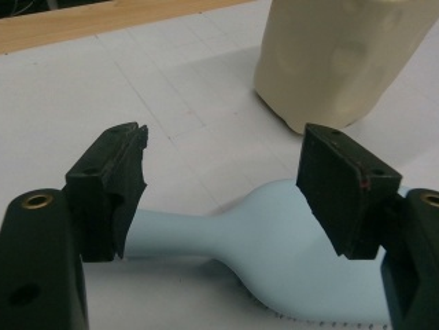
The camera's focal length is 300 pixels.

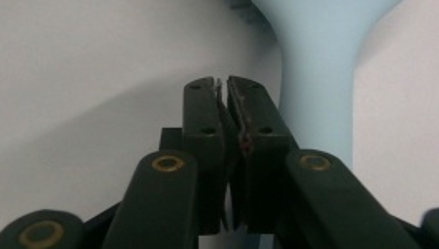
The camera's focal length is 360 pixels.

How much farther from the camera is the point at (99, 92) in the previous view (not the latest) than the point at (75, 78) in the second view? 12.7cm
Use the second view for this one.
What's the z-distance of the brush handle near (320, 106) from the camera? Approximately 8.7cm
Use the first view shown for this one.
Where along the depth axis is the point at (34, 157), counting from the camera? Approximately 19.2cm
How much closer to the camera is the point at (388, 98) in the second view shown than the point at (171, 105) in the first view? 10.4cm
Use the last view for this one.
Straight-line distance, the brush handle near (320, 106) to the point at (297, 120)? Approximately 0.6cm
